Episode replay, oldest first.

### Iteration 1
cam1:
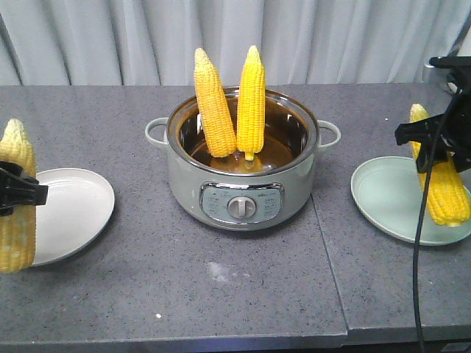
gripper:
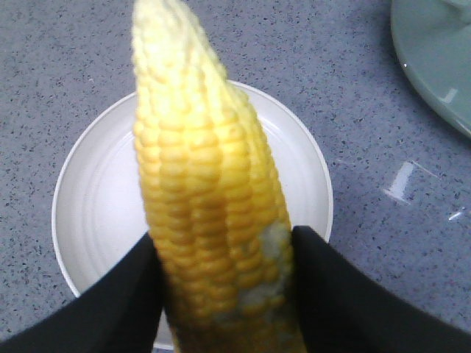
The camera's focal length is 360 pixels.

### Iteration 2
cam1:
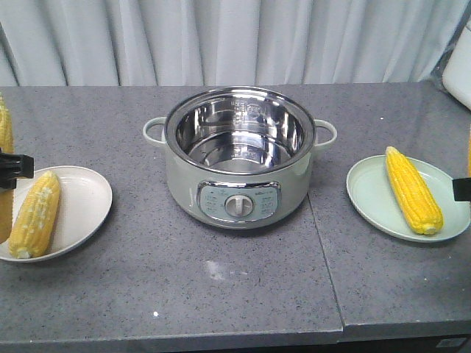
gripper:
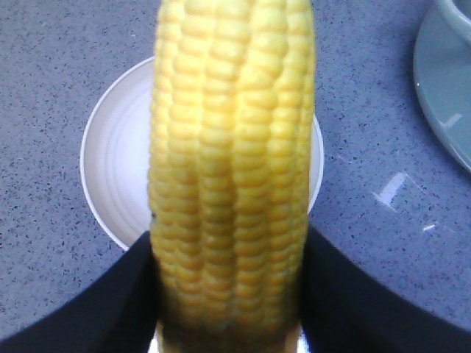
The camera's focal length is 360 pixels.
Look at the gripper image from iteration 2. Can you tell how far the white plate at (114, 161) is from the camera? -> 29.8 centimetres.
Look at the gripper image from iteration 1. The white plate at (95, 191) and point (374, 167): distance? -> 21.1 centimetres.
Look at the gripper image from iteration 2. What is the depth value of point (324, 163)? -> 31.4 centimetres.
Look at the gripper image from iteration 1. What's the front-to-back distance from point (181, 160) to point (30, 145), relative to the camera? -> 20.9 centimetres.
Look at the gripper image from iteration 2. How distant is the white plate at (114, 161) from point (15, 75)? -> 13.4 centimetres.
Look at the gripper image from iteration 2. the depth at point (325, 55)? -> 35.2 centimetres.
